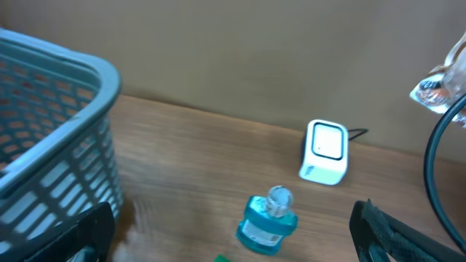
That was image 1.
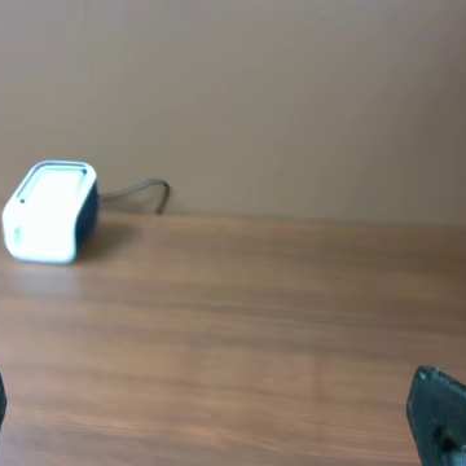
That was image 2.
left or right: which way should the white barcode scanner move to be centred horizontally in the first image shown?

left

